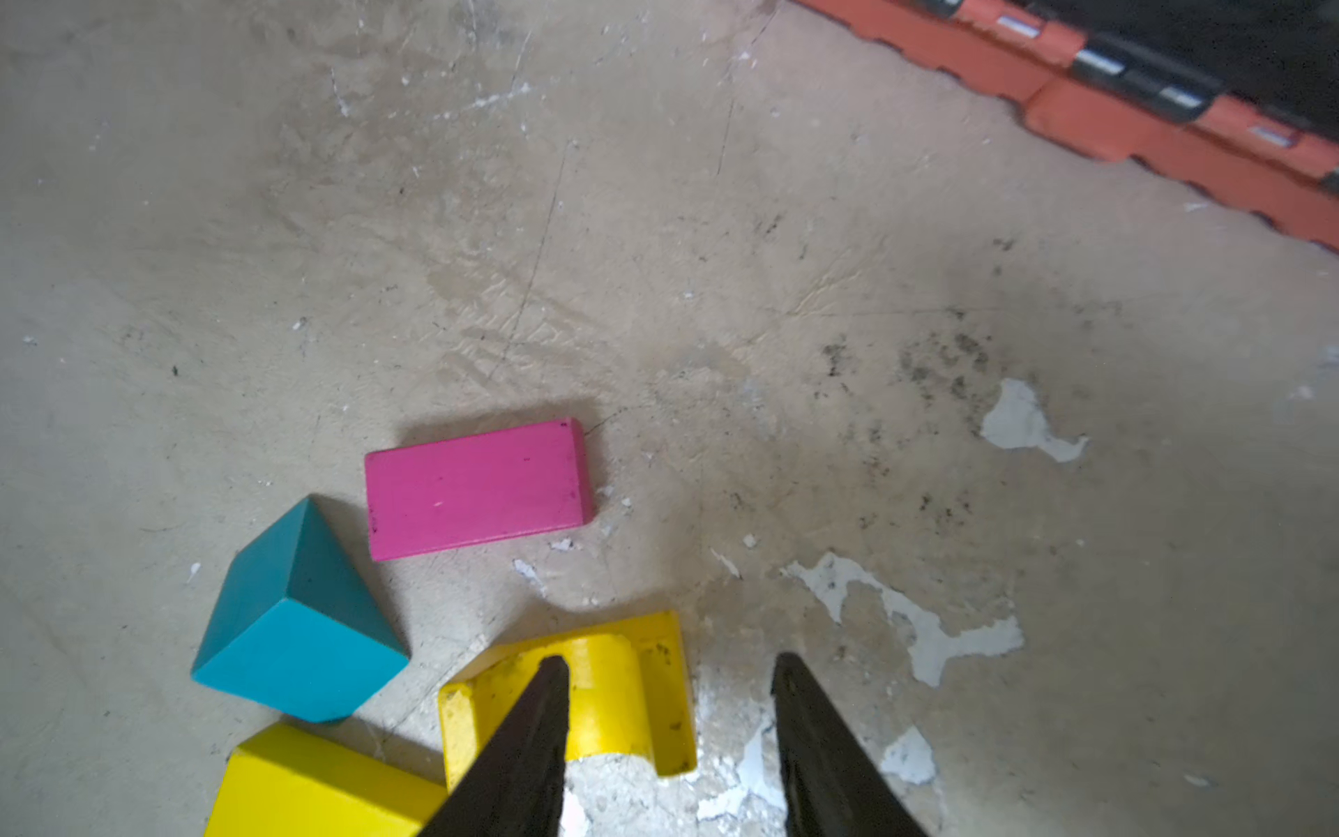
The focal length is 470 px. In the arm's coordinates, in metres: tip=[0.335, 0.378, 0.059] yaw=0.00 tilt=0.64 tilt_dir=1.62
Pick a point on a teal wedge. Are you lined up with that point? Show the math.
Teal wedge: pixel (298, 629)
Spot straight below the gripper: (666, 650)
Offset right in the picture ~ -0.094 m
Offset up in the picture ~ 0.005 m
Picture right, in the arm's axes = (cos(yaw), sin(yaw)) = (cos(0.00), sin(0.00)) = (1.000, 0.000)
Picture up, in the arm's axes = (-sin(yaw), cos(yaw)) = (0.000, 1.000)
Move = offset right * picture right + offset up * picture up = -0.094 * (1.000, 0.000) + 0.005 * (0.000, 1.000) = (-0.094, 0.005) m
Target = tip + move = (0.335, 0.378) + (-0.094, 0.005) = (0.241, 0.383) m
Distance to move = sqrt((-0.094)**2 + 0.005**2) = 0.094 m
Lined up (within 0.02 m)? 0.094 >= 0.02, so no
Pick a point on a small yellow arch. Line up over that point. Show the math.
Small yellow arch: pixel (622, 688)
Spot straight below the gripper: (666, 650)
Offset right in the picture ~ -0.011 m
Offset up in the picture ~ -0.009 m
Picture right, in the arm's axes = (cos(yaw), sin(yaw)) = (cos(0.00), sin(0.00)) = (1.000, 0.000)
Picture up, in the arm's axes = (-sin(yaw), cos(yaw)) = (0.000, 1.000)
Move = offset right * picture right + offset up * picture up = -0.011 * (1.000, 0.000) + (-0.009) * (0.000, 1.000) = (-0.011, -0.009) m
Target = tip + move = (0.335, 0.378) + (-0.011, -0.009) = (0.324, 0.369) m
Distance to move = sqrt((-0.011)**2 + (-0.009)**2) = 0.014 m
Lined up to begin with (within 0.02 m)? 0.014 < 0.02, so yes
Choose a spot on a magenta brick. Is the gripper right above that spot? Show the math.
Magenta brick: pixel (475, 489)
Spot straight below the gripper: (666, 650)
Offset right in the picture ~ -0.053 m
Offset up in the picture ~ 0.038 m
Picture right, in the arm's axes = (cos(yaw), sin(yaw)) = (cos(0.00), sin(0.00)) = (1.000, 0.000)
Picture up, in the arm's axes = (-sin(yaw), cos(yaw)) = (0.000, 1.000)
Move = offset right * picture right + offset up * picture up = -0.053 * (1.000, 0.000) + 0.038 * (0.000, 1.000) = (-0.053, 0.038) m
Target = tip + move = (0.335, 0.378) + (-0.053, 0.038) = (0.282, 0.416) m
Distance to move = sqrt((-0.053)**2 + 0.038**2) = 0.065 m
Lined up (within 0.02 m)? 0.065 >= 0.02, so no
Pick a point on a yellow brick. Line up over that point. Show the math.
Yellow brick: pixel (319, 786)
Spot straight below the gripper: (666, 650)
Offset right in the picture ~ -0.092 m
Offset up in the picture ~ -0.034 m
Picture right, in the arm's axes = (cos(yaw), sin(yaw)) = (cos(0.00), sin(0.00)) = (1.000, 0.000)
Picture up, in the arm's axes = (-sin(yaw), cos(yaw)) = (0.000, 1.000)
Move = offset right * picture right + offset up * picture up = -0.092 * (1.000, 0.000) + (-0.034) * (0.000, 1.000) = (-0.092, -0.034) m
Target = tip + move = (0.335, 0.378) + (-0.092, -0.034) = (0.243, 0.344) m
Distance to move = sqrt((-0.092)**2 + (-0.034)**2) = 0.098 m
Lined up to begin with (within 0.02 m)? 0.098 >= 0.02, so no
